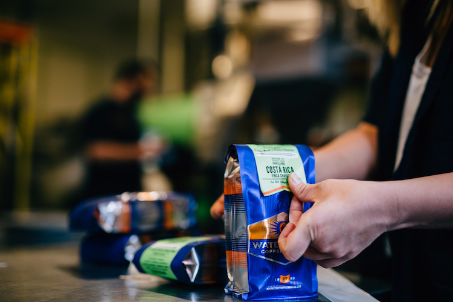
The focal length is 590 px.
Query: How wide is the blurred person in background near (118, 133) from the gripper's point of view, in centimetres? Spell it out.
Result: Forty-eight centimetres
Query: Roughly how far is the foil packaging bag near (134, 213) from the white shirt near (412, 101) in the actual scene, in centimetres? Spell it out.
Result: Sixty-four centimetres
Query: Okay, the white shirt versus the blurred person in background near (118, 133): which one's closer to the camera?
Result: The white shirt
